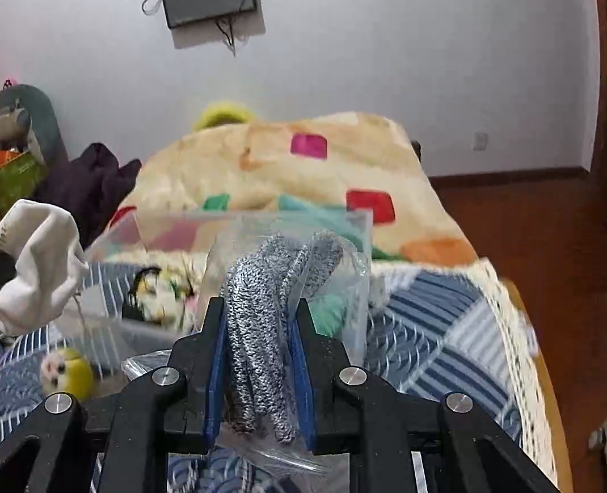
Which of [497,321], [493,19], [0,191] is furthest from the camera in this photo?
[493,19]

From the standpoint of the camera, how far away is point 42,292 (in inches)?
6.11

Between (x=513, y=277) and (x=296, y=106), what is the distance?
1.168 metres

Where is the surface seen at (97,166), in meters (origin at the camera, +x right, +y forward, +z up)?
(-0.535, 0.789, 0.208)

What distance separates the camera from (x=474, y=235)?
1.413m

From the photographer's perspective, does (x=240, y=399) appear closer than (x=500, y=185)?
Yes

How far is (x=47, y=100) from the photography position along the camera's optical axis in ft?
4.259

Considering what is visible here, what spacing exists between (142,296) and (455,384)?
245 millimetres

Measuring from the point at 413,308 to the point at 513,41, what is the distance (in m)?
1.747

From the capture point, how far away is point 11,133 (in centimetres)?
122.8

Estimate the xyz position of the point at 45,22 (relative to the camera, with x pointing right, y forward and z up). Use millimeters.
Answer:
(-1240, 1110, 1110)

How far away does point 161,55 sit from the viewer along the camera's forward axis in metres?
1.311

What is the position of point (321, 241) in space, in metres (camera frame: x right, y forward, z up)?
(0.008, 0.151, 0.002)

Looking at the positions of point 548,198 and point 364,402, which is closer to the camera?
point 364,402

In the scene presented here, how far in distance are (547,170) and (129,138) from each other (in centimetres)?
234.4

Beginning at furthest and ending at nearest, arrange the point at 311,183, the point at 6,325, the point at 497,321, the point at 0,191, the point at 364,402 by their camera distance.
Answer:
the point at 0,191 > the point at 311,183 > the point at 497,321 > the point at 6,325 > the point at 364,402

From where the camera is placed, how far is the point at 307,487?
177 mm

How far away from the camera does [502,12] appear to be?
3.972 feet

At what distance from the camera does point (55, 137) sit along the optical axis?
1370mm

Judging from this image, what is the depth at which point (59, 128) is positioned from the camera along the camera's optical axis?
144.1 cm

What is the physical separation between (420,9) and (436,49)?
7.82 inches

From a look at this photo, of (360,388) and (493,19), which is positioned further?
(493,19)

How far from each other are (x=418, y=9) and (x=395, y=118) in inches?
21.12
